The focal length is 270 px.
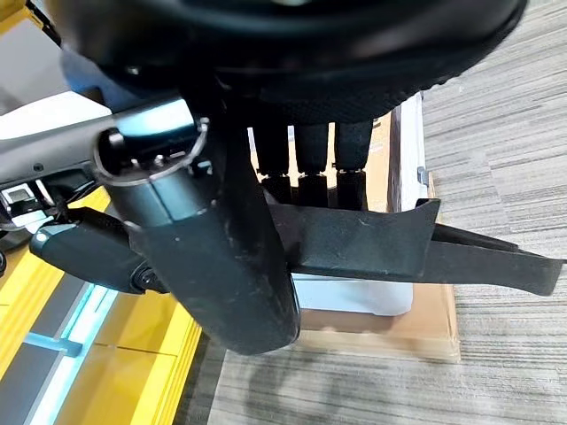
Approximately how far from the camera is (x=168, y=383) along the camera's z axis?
0.71 m

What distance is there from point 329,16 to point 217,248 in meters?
0.05

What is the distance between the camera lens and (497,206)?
2.454 feet

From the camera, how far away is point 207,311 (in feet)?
0.25

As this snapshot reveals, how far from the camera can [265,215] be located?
0.243 ft

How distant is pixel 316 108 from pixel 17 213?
12.6cm

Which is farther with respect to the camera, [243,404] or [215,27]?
[243,404]

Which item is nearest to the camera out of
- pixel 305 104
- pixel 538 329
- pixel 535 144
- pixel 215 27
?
pixel 215 27

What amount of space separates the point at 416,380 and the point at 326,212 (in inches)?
26.33

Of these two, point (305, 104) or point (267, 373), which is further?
point (267, 373)

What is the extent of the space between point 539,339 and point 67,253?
789mm

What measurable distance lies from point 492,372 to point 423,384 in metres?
0.14

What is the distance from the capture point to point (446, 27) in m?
0.05

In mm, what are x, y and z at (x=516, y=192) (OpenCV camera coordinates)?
(652, -74, 747)

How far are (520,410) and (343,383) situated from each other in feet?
1.12

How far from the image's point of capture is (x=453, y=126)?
1030 millimetres

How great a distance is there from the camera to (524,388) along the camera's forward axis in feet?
1.69

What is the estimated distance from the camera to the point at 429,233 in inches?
3.64

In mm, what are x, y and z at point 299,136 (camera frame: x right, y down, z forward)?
(6, -30, 97)

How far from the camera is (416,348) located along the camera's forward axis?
55.5 cm

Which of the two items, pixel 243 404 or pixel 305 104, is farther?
pixel 243 404

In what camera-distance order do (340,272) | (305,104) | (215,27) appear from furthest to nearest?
(340,272) → (305,104) → (215,27)

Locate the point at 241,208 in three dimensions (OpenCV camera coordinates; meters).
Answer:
(-0.010, -0.003, 0.064)
